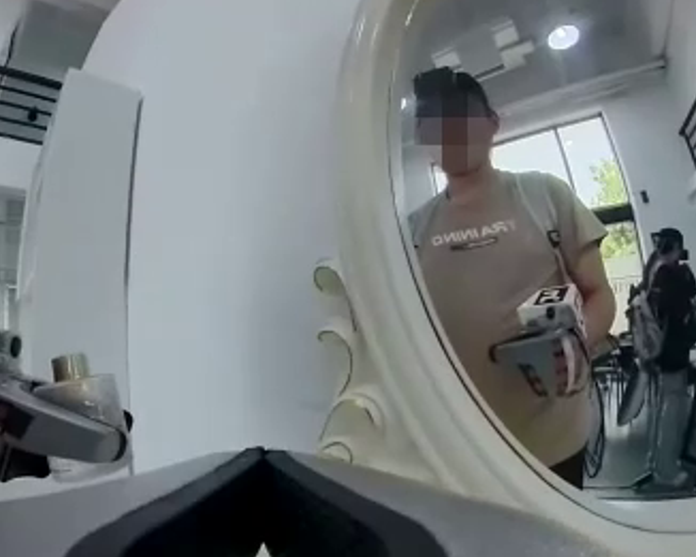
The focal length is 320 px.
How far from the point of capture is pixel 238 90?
0.519 m

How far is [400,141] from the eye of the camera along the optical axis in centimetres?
31.1

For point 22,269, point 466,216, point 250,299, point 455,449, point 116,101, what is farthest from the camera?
point 22,269

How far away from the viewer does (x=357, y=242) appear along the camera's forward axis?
0.953ft

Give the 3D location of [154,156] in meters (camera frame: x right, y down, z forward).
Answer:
(-0.483, -0.328, 0.708)

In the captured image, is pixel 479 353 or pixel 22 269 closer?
pixel 479 353

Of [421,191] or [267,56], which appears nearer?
[421,191]

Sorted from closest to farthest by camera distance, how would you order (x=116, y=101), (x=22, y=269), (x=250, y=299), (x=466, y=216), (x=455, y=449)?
(x=455, y=449) → (x=466, y=216) → (x=250, y=299) → (x=116, y=101) → (x=22, y=269)

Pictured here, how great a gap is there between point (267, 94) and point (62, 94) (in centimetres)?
70.4

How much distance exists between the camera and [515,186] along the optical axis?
0.268m

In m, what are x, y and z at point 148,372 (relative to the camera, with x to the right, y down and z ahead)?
(-0.455, 0.220, 0.630)

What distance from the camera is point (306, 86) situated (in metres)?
0.422

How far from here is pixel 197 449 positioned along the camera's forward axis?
19.78 inches

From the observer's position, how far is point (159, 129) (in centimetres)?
71.2

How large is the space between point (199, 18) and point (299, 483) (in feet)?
3.301

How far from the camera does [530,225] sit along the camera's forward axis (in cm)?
25.8

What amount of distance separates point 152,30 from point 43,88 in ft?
8.287

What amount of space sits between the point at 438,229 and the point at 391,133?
0.104 metres

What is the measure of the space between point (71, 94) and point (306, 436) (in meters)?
1.059

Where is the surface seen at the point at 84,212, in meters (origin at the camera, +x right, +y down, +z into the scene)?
(-0.676, -0.189, 0.655)

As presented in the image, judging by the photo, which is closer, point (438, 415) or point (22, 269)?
point (438, 415)

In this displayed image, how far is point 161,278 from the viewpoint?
624 mm

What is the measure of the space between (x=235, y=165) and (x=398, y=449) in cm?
47.3
